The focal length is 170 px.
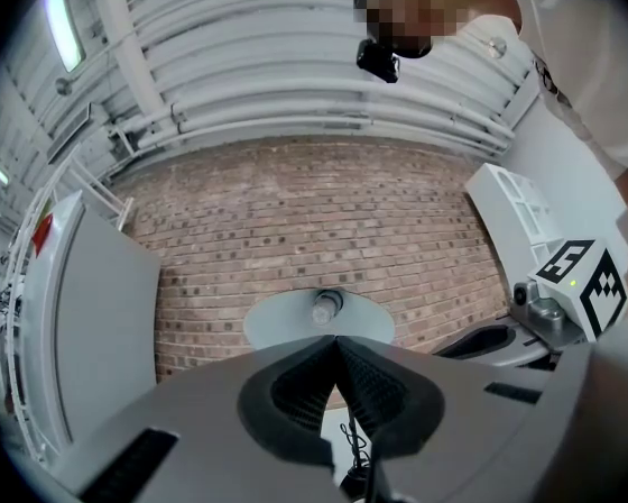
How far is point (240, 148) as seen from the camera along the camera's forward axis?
1.226 meters

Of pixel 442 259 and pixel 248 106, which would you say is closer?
pixel 442 259

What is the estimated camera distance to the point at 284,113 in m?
1.076

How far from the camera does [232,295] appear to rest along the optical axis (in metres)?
0.783

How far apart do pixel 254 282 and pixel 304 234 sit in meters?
0.357

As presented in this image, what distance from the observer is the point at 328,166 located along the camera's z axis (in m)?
1.119

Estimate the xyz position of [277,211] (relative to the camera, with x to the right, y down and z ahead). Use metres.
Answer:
(-0.213, -0.230, 0.967)

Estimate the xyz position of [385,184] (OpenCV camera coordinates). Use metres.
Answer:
(0.484, -0.465, 1.060)

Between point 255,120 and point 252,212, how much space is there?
77.6cm

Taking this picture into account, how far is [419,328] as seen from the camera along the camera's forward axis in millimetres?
702

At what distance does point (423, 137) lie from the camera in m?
1.284

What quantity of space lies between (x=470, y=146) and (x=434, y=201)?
1.272 metres

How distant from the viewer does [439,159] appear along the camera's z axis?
48.14 inches

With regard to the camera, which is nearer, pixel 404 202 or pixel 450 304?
pixel 450 304

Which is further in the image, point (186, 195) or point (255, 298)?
point (186, 195)

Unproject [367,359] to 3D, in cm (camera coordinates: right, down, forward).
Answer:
(2.4, 5.2, 7.0)

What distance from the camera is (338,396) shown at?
0.599 metres

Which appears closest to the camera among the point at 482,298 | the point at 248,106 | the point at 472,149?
the point at 482,298

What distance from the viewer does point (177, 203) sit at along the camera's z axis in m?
1.019

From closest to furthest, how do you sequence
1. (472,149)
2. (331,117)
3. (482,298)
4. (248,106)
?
(482,298)
(248,106)
(331,117)
(472,149)

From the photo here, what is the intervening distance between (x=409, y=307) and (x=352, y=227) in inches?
20.61

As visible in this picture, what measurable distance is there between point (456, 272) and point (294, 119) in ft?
5.097

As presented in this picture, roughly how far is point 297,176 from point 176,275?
943mm
